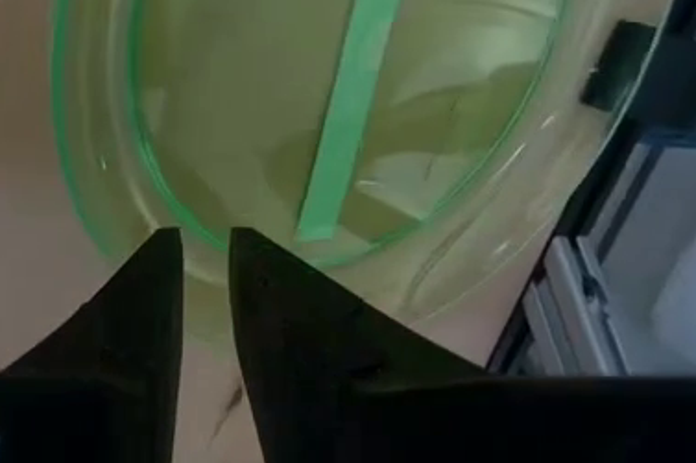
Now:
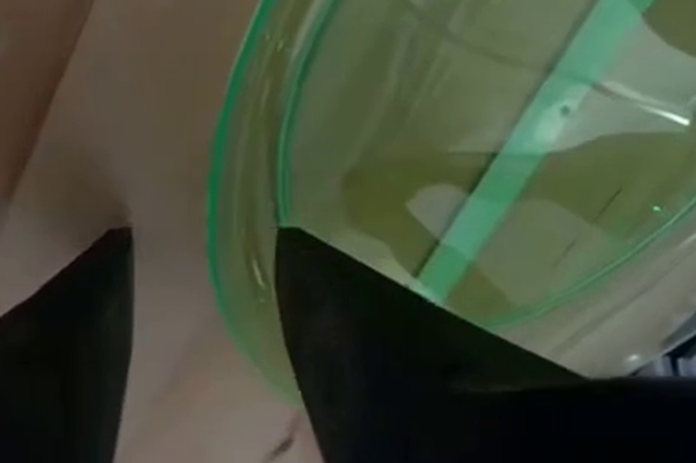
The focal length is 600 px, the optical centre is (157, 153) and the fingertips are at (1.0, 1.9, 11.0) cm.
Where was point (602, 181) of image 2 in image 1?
[434, 120]
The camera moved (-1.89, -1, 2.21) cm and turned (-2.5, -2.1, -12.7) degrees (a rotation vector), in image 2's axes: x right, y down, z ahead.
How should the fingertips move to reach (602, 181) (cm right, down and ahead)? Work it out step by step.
Match in image 1: (434, 120)
Lens distortion: small
Without the rotation = (434, 120) rotated by (2.5, 2.1, 12.7) degrees = (465, 159)
Shift in x = 465 − 602 = -137 px
Pixels from centre = 465 − 157 = 308 px
Depth = (focal length × move right − pixels from centre × move ahead) / shift = (600 × (-1.89) − 308 × 2.21) / (-137) = (-1134 − 680.68) / (-137) = -1814.68 / (-137) = 13.2 cm
Right of the camera = (x − centre x) × depth / focal length = (602 − 157) × 13.2 / 600 = 9.8 cm
Down from the camera = (y − centre y) × depth / focal length = (181 − 153) × 13.2 / 600 = 0.6 cm
From the fingertips = (right, down, depth) − fingertips = (9.8, 0.6, 13.2) − (1.0, 1.9, 11.0) = (8.8, -1.3, 2.2) cm
Between the fingers? no
